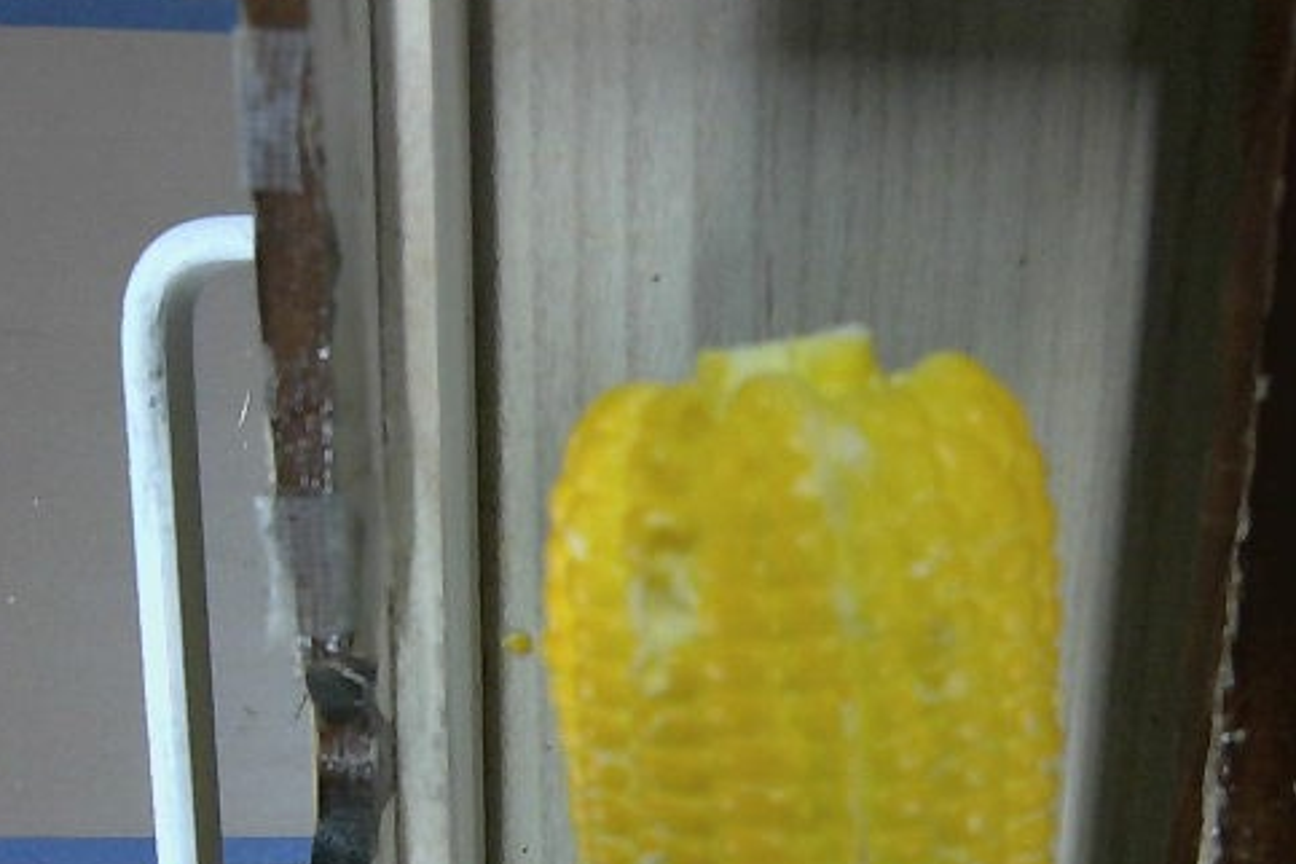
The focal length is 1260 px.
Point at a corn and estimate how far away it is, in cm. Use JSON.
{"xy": [800, 594], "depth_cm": 11.0}
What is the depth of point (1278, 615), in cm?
17.0
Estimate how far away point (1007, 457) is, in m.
0.119
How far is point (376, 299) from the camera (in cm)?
18.7
